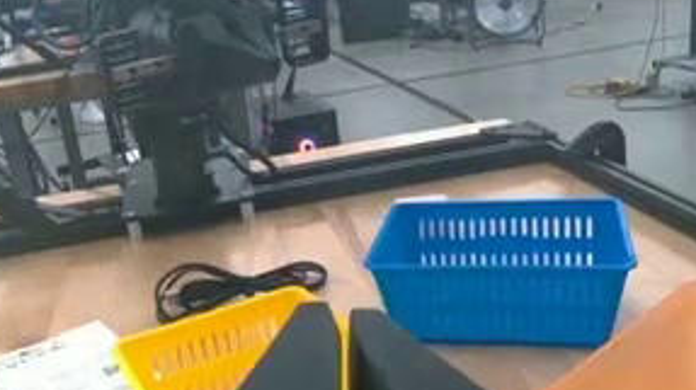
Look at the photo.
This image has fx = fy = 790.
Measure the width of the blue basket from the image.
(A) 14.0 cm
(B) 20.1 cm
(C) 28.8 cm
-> A
